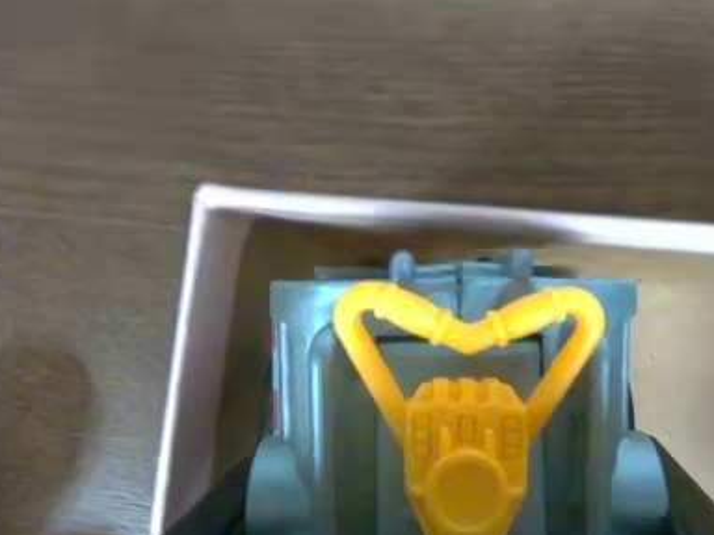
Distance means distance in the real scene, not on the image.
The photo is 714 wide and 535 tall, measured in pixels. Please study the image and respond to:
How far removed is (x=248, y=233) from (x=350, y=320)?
0.471 ft

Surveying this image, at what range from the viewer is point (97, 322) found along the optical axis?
22.2cm

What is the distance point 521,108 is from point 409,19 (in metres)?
0.050

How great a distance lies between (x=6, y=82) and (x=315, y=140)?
12.3cm

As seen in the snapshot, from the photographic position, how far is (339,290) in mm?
82

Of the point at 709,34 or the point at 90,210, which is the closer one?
the point at 709,34

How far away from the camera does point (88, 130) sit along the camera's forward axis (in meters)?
0.229

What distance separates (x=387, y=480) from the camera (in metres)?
0.082

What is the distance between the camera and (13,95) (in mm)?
237

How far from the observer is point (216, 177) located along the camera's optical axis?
0.707 ft

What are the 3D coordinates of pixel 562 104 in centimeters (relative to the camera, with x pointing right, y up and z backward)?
(6.6, 5.2, -18.5)

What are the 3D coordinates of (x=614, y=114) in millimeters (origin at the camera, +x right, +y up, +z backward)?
(81, 48, -180)

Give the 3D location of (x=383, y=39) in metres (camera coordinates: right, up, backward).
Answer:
(0.010, 0.078, -0.204)

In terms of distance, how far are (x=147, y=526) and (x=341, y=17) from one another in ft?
0.605

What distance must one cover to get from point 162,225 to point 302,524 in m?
0.165

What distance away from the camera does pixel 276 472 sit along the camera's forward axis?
0.258ft

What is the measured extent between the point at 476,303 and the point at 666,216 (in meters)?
0.121

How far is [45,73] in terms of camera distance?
23.5 cm

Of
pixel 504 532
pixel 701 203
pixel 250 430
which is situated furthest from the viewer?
pixel 250 430

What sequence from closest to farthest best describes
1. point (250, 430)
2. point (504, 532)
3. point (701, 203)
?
point (504, 532)
point (701, 203)
point (250, 430)

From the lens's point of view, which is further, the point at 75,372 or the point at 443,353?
the point at 75,372

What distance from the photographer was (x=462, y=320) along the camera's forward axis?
8.0 centimetres

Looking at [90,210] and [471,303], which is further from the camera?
[90,210]
